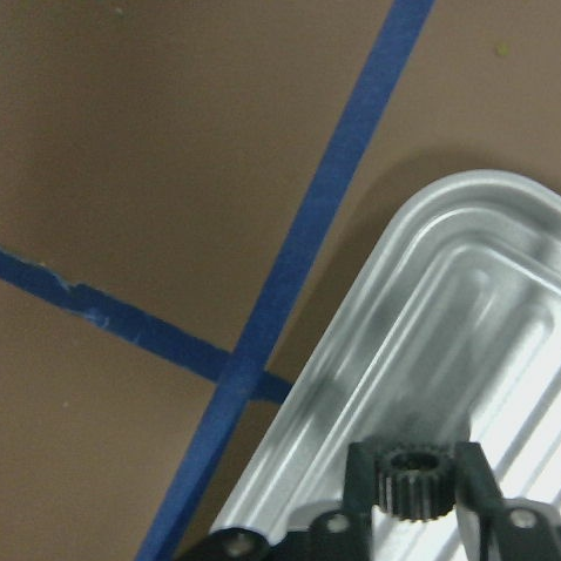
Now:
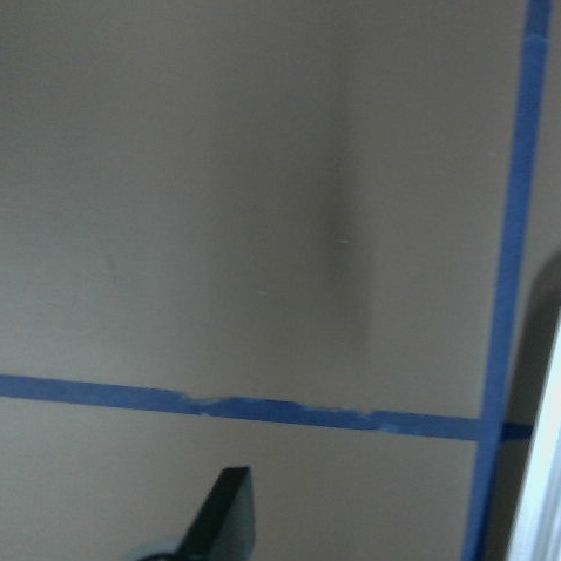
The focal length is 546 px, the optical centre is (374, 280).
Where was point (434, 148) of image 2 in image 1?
out of view
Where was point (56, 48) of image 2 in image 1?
out of view
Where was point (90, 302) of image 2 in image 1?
out of view
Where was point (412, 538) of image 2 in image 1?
[80, 487]
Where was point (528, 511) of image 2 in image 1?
[252, 507]
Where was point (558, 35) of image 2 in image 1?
out of view
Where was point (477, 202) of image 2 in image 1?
[334, 35]
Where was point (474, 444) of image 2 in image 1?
[212, 386]
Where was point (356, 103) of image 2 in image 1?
out of view
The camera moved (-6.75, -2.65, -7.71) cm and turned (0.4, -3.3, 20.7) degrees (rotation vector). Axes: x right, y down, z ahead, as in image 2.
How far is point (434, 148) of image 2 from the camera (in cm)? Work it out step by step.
Same point in image 1: out of view, so can't triangulate
Estimated depth ~ 22.4 cm
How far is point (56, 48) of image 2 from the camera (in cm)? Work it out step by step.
Same point in image 1: out of view, so can't triangulate
Estimated depth ~ 22.1 cm
